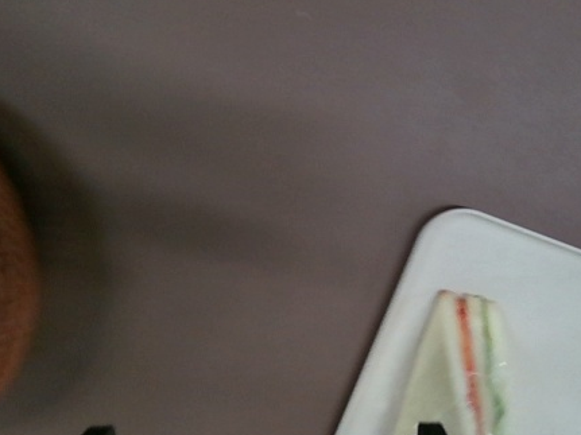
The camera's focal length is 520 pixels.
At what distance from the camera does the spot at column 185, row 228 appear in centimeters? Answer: 40.2 centimetres
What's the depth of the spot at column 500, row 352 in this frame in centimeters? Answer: 39.5 centimetres
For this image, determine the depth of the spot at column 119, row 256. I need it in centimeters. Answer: 41.0 centimetres
